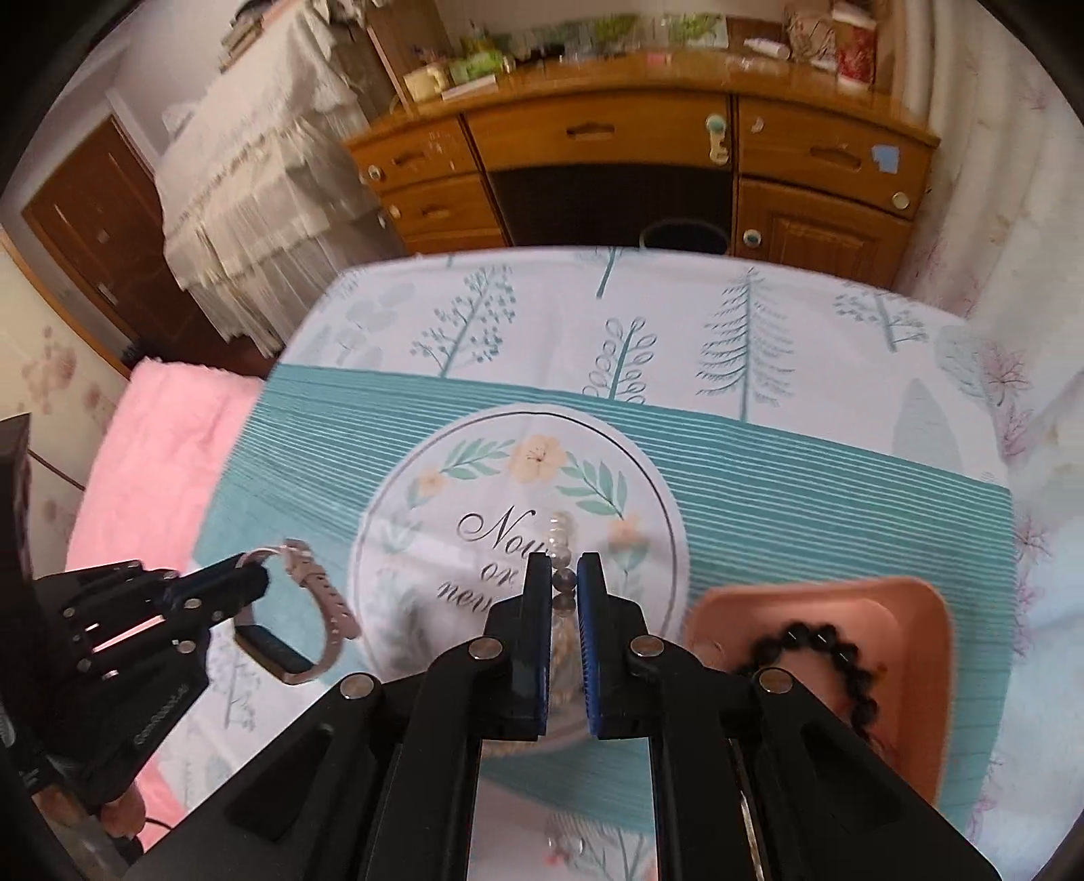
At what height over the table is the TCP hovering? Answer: 8.1 centimeters
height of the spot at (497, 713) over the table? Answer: 13.7 centimeters
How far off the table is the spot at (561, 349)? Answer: 0.0 centimeters
